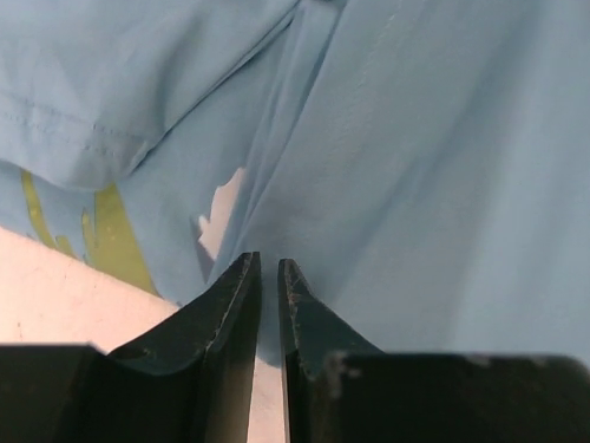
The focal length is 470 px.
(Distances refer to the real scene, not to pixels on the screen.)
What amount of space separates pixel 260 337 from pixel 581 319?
0.108 m

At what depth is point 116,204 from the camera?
16.8 centimetres

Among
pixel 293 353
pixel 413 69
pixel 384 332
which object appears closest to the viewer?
pixel 293 353

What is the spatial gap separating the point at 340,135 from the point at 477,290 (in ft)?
0.225

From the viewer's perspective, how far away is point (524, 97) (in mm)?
147

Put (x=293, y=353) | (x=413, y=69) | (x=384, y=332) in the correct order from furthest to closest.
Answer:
1. (x=384, y=332)
2. (x=413, y=69)
3. (x=293, y=353)

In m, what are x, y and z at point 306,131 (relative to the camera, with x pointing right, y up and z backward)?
(0.004, 0.029, -0.148)

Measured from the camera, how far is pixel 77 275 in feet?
0.589

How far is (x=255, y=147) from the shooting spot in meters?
0.156

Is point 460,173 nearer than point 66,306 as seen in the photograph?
Yes

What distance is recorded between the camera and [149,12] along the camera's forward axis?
140 mm

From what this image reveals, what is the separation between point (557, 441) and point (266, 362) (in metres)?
0.154

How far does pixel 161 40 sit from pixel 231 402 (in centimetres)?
10.5

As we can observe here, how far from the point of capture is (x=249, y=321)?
0.128 meters

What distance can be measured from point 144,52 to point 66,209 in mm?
67

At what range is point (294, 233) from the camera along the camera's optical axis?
0.515 ft

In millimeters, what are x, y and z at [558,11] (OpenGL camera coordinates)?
(81, 65, -142)

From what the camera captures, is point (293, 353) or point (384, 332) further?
point (384, 332)

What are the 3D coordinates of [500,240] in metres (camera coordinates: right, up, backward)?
(0.067, -0.006, -0.152)

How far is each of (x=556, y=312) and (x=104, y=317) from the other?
0.164 m

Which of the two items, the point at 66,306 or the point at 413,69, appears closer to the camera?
the point at 413,69

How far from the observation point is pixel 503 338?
157 millimetres

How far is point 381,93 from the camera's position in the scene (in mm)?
146
